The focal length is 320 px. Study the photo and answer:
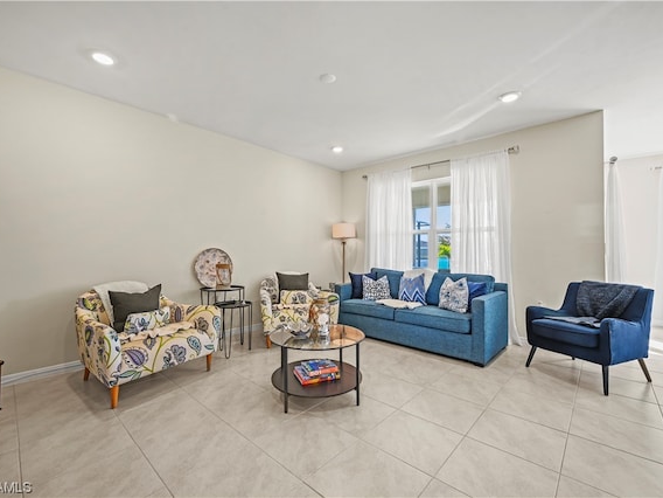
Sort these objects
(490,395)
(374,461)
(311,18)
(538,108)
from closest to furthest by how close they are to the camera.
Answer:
(374,461) < (311,18) < (490,395) < (538,108)

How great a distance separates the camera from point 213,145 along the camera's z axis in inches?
156

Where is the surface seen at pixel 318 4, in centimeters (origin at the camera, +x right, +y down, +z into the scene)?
(-8, -148, 191)

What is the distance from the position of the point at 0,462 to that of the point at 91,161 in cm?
247

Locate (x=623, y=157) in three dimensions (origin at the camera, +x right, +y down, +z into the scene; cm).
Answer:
(456, -143, 499)

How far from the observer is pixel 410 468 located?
1666mm

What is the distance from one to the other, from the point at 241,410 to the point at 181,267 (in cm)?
204

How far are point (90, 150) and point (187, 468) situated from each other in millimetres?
2963

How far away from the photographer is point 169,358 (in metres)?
2.55

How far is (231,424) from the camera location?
2061 millimetres

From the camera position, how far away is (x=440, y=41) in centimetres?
227

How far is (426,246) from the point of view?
4.89 meters

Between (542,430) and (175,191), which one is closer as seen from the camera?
(542,430)

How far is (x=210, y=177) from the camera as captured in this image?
13.0 feet

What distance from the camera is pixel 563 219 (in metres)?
3.66

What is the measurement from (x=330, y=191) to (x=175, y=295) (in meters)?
3.14

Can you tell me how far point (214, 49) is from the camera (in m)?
2.35

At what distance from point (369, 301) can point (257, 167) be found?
2433mm

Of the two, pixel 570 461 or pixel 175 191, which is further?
pixel 175 191

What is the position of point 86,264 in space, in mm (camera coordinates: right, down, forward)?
(-2345, 150, 2997)

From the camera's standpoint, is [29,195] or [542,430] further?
[29,195]

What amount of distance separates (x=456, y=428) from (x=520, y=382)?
108 cm

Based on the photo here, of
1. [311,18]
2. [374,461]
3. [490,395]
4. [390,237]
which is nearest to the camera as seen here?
[374,461]
